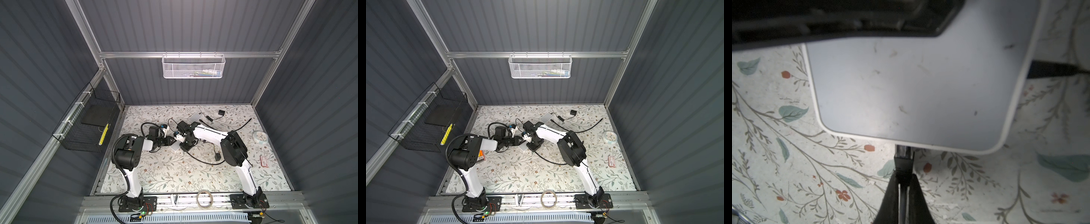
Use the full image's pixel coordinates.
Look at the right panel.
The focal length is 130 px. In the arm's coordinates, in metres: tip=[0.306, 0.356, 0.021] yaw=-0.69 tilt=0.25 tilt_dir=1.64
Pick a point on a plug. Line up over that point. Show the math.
Plug: pixel (903, 160)
Going straight down, the gripper lands at: (905, 170)
Gap right in the picture: about 0.002 m
Gap up in the picture: about 0.023 m
Picture right, in the arm's axes = (cos(yaw), sin(yaw)) = (cos(-0.69), sin(-0.69)) = (0.771, -0.637)
Picture up, in the arm's axes = (-sin(yaw), cos(yaw)) = (0.637, 0.771)
Move = gap right * picture right + gap up * picture up = 0.002 * (0.771, -0.637) + 0.023 * (0.637, 0.771) = (0.016, 0.016) m
New position = tip + move = (0.306, 0.356) + (0.016, 0.016) = (0.322, 0.372) m
Distance to move = sqrt(0.016^2 + 0.016^2) = 0.023 m
Lined up before the move (within 0.02 m)? 0.023 >= 0.02, so no
